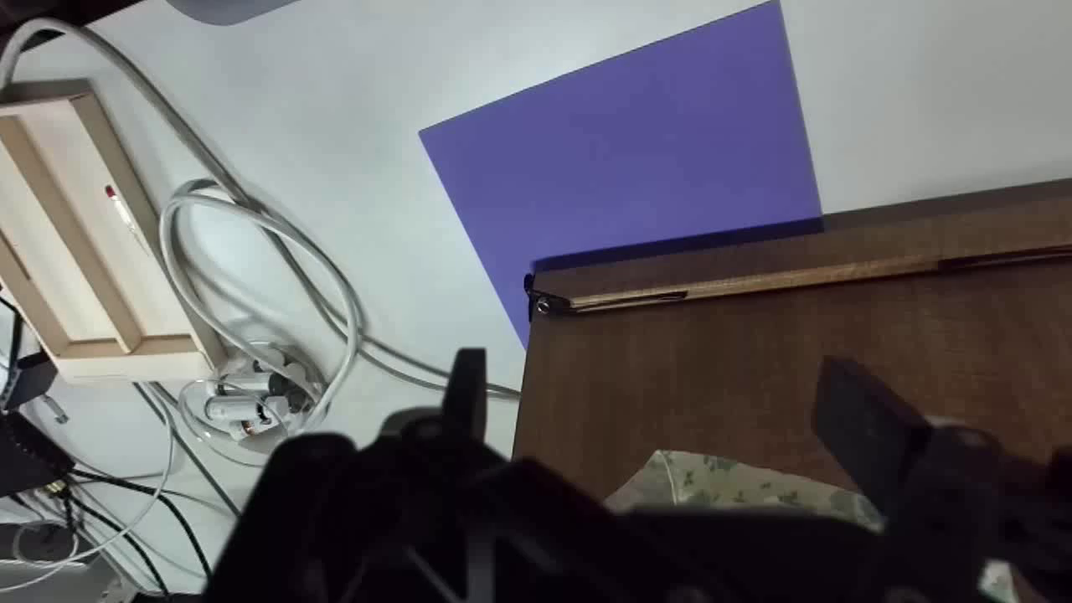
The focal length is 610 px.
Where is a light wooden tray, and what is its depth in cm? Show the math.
Pixel: (84, 279)
Endpoints: (7, 105), (143, 379)
Apparent size = √((143 - 7)² + (379 - 105)²) = 306 px
Physical size ≈ 28.2 cm
Depth = focal length · physical size / apparent size = 610 · 28.2 / 306 = 56.2 cm
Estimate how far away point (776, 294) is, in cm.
41.9
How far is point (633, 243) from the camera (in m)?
0.47
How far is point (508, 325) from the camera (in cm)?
54.6
